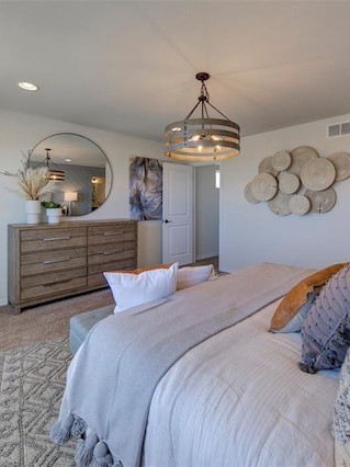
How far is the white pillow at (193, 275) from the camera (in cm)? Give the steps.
Edge pixels: (176, 280), (215, 269)
True size ≈ 29.7 cm
Size in pixels = √((215 − 176)² + (280 − 269)²) = 41 px
Focal length ≈ 280 px
Depth = focal length × true size / size in pixels = 280 × 29.7 / 41 = 202.8 cm
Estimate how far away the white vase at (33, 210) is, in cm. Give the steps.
Edge pixels: (33, 200), (33, 224)
True size ≈ 30.1 cm
Size in pixels = 224 − 200 = 24 px
Depth = focal length × true size / size in pixels = 280 × 30.1 / 24 = 351.2 cm
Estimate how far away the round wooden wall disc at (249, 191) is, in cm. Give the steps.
Edge pixels: (247, 183), (256, 204)
True size ≈ 37.8 cm
Size in pixels = √((256 − 247)² + (204 − 183)²) = 23 px
Depth = focal length × true size / size in pixels = 280 × 37.8 / 23 = 460.2 cm
